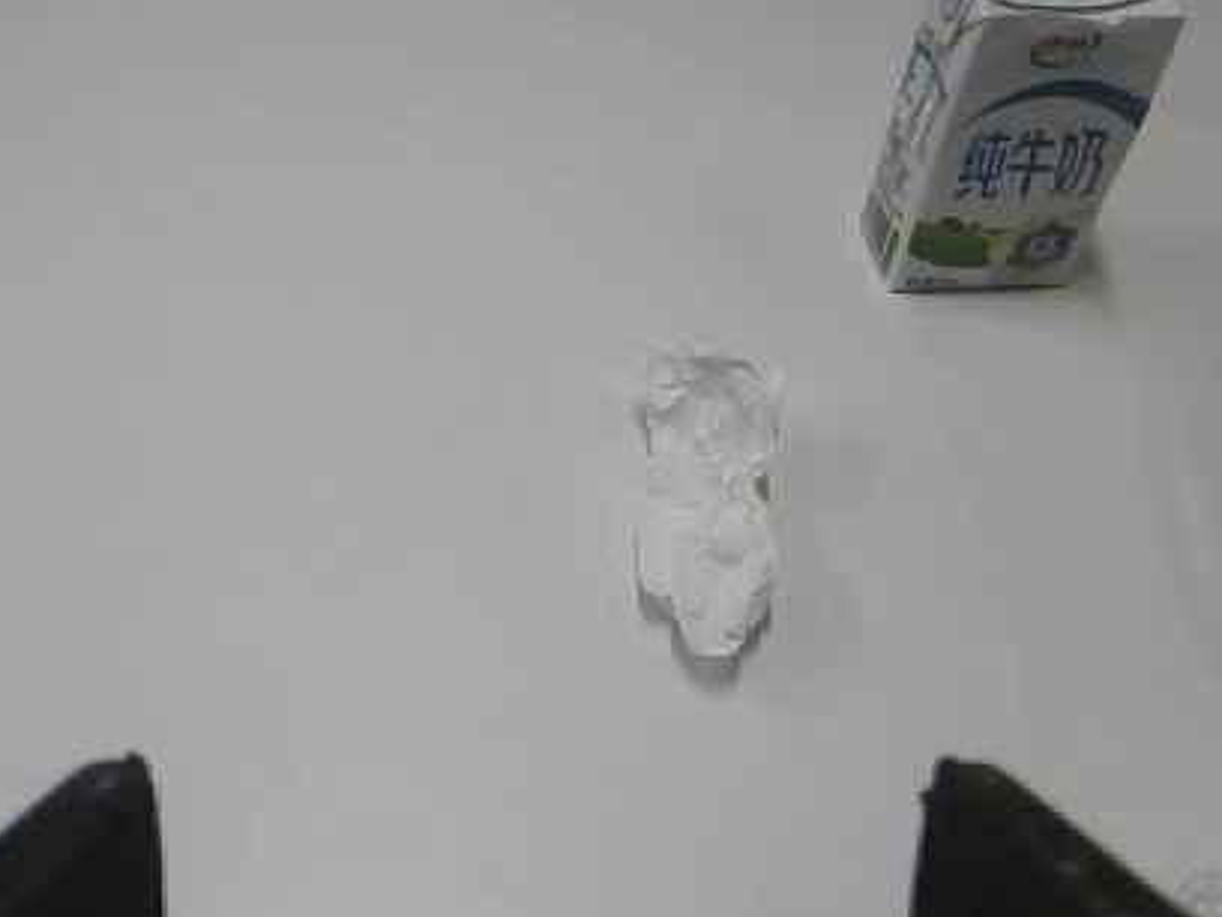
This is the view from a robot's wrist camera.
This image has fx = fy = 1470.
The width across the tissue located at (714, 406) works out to 3.4 cm.
